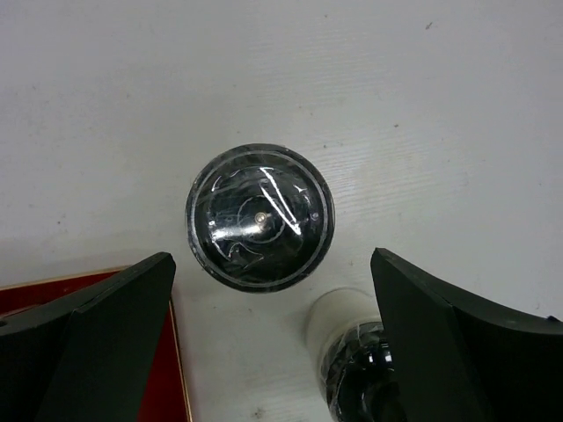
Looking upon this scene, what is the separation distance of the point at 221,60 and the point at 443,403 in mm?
276

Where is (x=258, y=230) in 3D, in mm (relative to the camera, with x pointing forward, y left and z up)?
(142, 10, -7)

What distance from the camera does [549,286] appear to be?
281 millimetres

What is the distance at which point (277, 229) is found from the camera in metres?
0.14

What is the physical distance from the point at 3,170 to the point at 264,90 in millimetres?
217

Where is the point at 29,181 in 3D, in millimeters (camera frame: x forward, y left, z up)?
(270, 201, 26)

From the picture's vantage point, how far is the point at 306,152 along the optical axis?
10.98 inches

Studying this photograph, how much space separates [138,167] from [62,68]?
0.336 ft

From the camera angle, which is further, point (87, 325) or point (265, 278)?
point (265, 278)

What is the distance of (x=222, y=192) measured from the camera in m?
0.14

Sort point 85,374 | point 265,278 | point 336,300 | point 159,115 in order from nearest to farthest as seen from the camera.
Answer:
point 85,374 → point 265,278 → point 336,300 → point 159,115

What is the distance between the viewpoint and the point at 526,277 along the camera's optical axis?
0.28 m

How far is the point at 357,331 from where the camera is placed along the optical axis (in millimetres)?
179

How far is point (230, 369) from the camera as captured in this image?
26.8 cm

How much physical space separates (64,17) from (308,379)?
0.35m

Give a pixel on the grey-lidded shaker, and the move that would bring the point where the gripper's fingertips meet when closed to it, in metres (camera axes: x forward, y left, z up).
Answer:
[259, 215], offset (-0.006, 0.004, 0.019)

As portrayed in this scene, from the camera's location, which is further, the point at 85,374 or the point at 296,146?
the point at 296,146

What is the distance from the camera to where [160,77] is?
0.28 m
